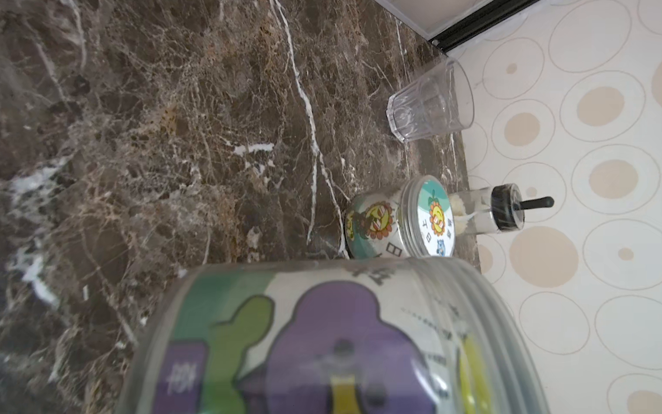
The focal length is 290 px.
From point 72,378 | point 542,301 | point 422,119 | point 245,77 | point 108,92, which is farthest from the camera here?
point 542,301

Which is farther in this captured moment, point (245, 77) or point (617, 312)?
point (617, 312)

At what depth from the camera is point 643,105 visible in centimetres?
42.4

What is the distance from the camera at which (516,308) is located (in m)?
0.553

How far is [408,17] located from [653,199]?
491 millimetres

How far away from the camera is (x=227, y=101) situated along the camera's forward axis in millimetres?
241

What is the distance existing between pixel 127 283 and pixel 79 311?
0.079 ft

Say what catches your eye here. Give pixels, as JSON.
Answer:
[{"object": "purple-labelled seed jar", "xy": [331, 379]}]

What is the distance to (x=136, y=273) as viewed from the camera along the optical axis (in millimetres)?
184

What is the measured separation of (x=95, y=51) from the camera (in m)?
0.185

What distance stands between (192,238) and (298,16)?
0.240m

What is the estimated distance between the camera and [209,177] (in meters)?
0.223

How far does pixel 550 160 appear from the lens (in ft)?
1.668

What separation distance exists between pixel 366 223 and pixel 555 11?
528mm

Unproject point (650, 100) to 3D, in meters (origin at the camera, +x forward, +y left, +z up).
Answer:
(0.419, -0.475, 0.148)

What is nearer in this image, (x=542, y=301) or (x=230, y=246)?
(x=230, y=246)

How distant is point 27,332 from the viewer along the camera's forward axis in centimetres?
15.0

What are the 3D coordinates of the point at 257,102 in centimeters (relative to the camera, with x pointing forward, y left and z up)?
(26.1, 6.4, 8.6)
